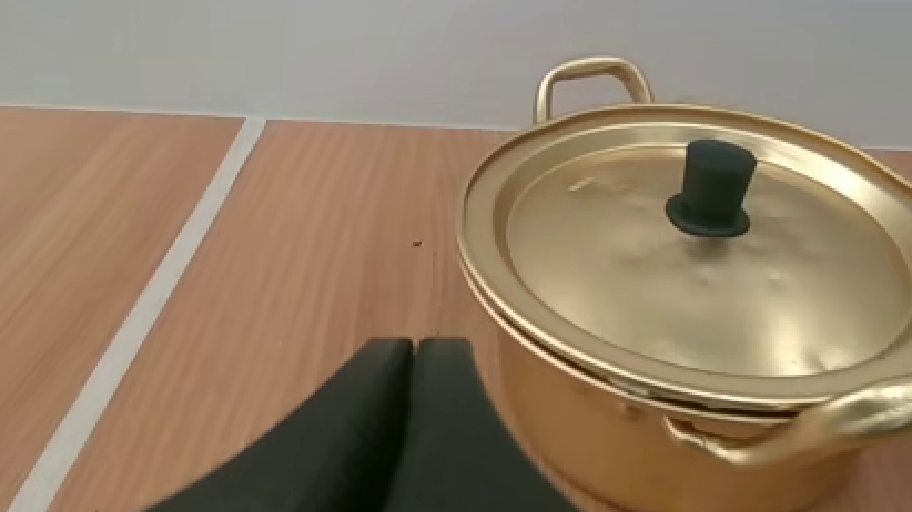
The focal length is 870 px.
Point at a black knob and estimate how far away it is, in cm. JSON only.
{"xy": [715, 189], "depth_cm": 27.2}
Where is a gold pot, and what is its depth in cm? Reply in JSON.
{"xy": [717, 300], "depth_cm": 25.3}
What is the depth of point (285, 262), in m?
0.382
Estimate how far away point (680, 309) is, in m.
0.251
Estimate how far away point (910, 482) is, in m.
0.289
